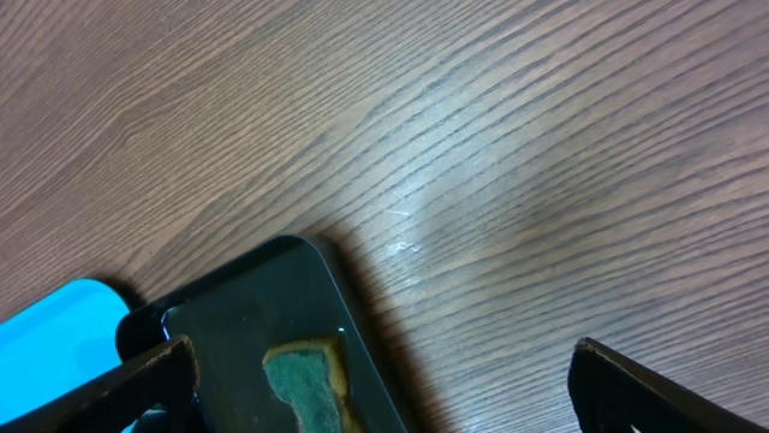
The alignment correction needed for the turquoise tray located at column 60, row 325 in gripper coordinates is 29.8 cm left and 17.0 cm down.
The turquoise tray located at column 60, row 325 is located 40.2 cm from the end effector's fingertips.
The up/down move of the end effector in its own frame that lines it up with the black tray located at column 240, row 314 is 12.4 cm down.
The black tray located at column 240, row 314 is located 23.6 cm from the end effector's fingertips.
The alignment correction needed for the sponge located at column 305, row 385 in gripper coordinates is 5.2 cm left and 14.6 cm down.
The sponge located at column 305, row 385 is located 19.7 cm from the end effector's fingertips.
